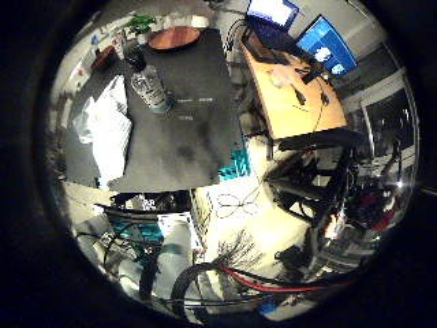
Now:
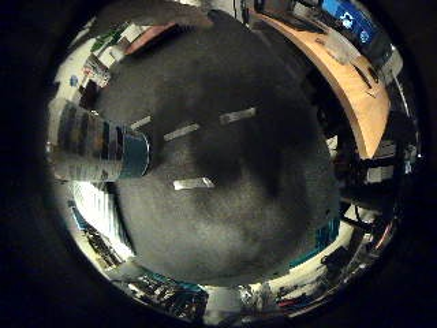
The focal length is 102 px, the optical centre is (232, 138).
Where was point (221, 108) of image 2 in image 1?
[200, 96]
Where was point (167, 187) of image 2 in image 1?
[173, 118]
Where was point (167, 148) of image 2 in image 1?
[177, 105]
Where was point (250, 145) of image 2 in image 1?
[207, 109]
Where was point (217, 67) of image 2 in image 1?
[203, 80]
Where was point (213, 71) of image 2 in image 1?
[201, 82]
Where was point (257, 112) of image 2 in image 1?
[212, 100]
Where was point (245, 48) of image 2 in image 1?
[217, 74]
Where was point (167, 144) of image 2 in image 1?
[178, 103]
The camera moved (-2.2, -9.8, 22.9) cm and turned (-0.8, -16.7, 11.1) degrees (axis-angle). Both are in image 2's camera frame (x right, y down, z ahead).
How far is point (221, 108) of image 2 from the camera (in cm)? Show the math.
Match in image 1: (200, 96)
Lens distortion: small
With the camera's turn undone = (200, 96) rotated by (0.8, 16.7, -11.1) degrees = (223, 101)
Disparity in y = 101 − 108 = -7 px, too small to triangulate
Estimated depth ≈ 12.0 cm
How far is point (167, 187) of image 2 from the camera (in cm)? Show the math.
Match in image 1: (173, 118)
Lens distortion: too large to triangulate
Estimated depth ≈ 10.3 cm
